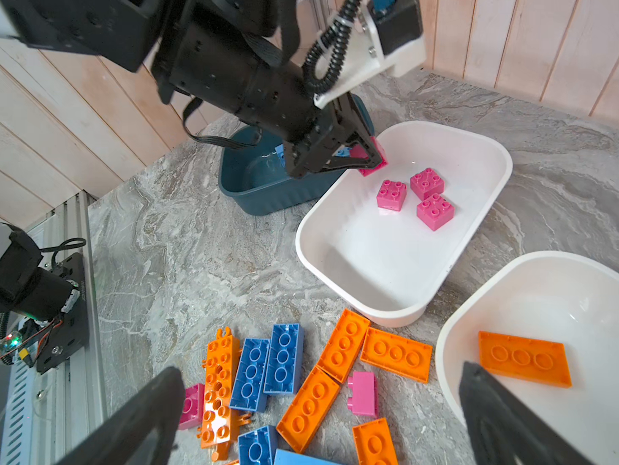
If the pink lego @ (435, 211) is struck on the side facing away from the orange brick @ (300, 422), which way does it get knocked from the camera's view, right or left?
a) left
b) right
a
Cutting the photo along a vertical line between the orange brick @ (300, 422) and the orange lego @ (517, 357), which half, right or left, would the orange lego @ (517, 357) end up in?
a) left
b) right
b
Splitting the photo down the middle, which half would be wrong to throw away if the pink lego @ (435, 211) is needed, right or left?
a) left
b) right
b
